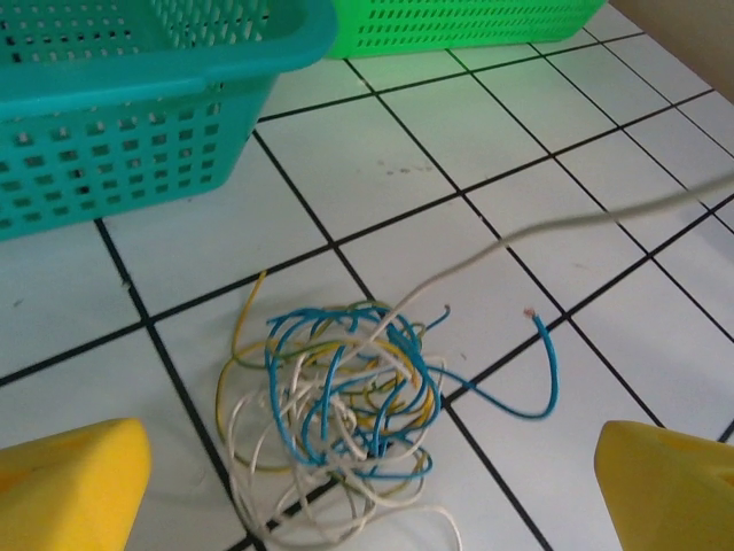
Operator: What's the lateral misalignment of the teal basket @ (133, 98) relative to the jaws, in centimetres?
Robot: Left by 6.9 cm.
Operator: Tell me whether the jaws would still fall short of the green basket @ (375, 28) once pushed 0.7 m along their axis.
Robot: Nope.
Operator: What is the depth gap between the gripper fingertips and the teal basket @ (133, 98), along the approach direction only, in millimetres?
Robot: ~70 mm.
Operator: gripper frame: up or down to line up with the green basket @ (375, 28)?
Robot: Up.
